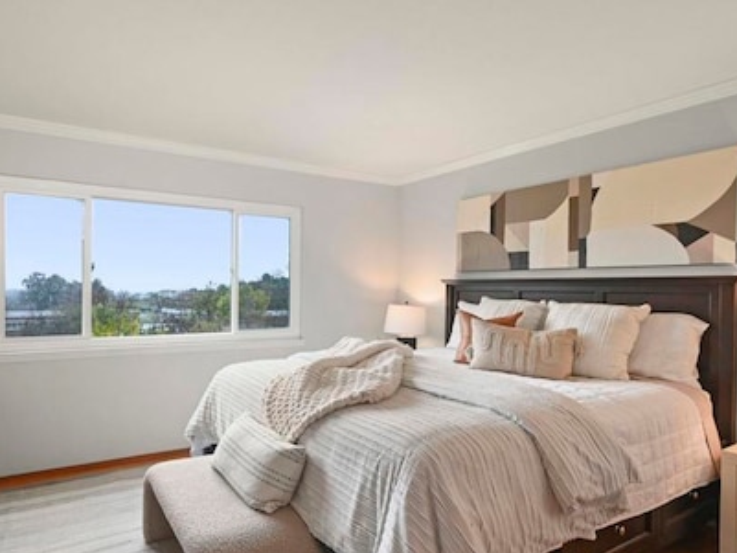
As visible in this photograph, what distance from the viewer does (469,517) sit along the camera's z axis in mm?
1527

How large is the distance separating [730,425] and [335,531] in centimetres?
237

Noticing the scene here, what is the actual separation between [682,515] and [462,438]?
164 cm

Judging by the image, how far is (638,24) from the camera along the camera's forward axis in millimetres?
2334

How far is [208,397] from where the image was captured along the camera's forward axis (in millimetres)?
2836

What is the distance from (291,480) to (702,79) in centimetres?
296

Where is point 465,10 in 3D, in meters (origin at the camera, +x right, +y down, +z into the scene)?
(0.36, -1.06, 2.11)

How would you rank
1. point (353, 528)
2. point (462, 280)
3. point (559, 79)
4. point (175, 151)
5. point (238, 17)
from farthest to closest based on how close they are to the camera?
1. point (462, 280)
2. point (175, 151)
3. point (559, 79)
4. point (238, 17)
5. point (353, 528)

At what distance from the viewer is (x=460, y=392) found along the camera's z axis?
212cm

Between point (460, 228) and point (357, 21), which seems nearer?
point (357, 21)

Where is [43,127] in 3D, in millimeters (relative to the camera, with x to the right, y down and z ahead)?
(-2190, -1000, 3029)

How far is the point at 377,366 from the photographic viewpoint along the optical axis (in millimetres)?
2296

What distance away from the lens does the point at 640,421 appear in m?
2.31

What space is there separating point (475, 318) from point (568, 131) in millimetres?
1498

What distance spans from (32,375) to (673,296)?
4.02 metres

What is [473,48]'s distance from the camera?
244 centimetres

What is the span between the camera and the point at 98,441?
10.5ft

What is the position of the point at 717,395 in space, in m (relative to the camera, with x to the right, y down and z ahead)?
(1.82, 0.65, 2.95)

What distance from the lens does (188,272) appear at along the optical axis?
3782 mm

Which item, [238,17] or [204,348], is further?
[204,348]

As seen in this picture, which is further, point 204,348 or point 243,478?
point 204,348

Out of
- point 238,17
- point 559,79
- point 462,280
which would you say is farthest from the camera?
point 462,280

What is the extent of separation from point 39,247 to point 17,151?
641 millimetres
